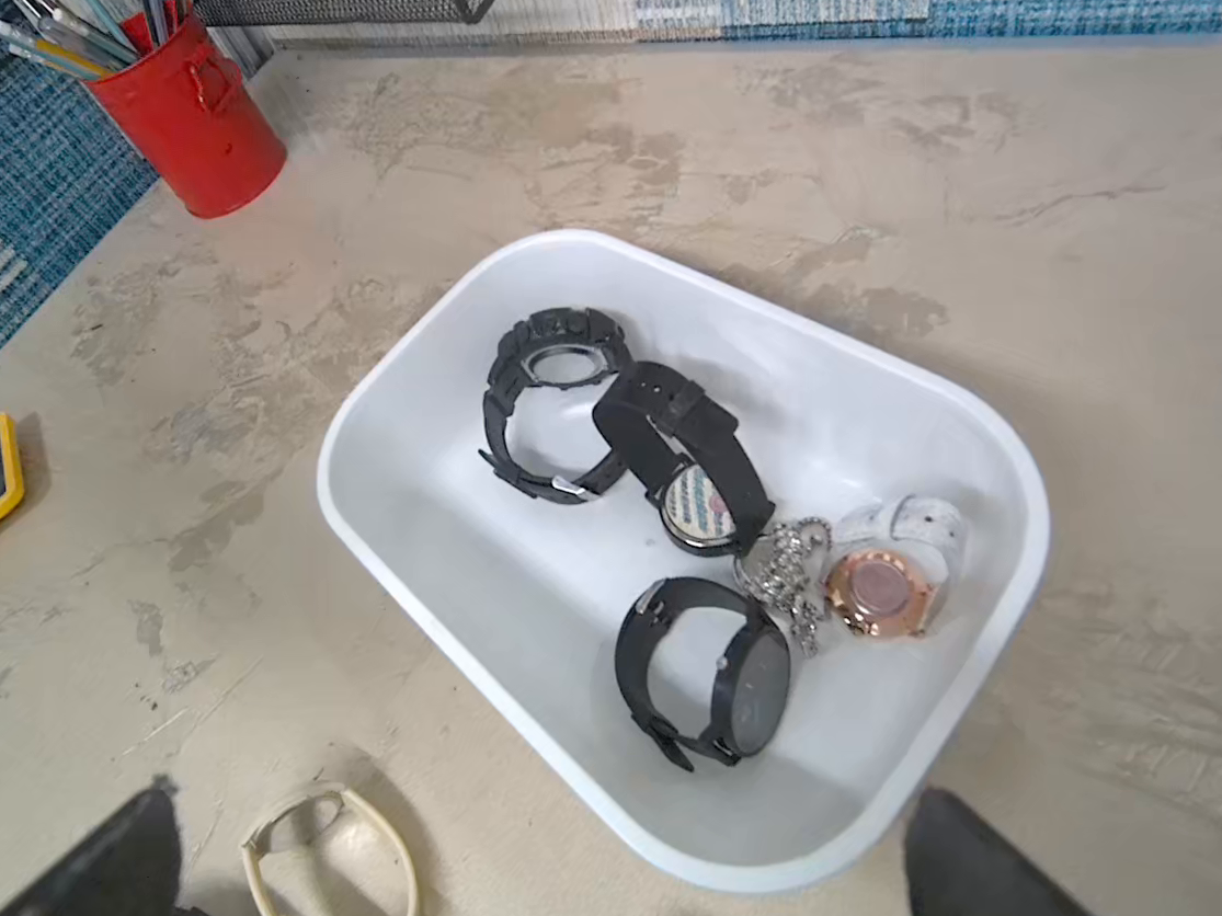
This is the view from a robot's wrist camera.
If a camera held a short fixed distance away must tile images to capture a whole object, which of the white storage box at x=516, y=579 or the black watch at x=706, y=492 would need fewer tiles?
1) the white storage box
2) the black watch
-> 2)
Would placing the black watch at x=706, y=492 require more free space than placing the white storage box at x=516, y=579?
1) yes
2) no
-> 2)
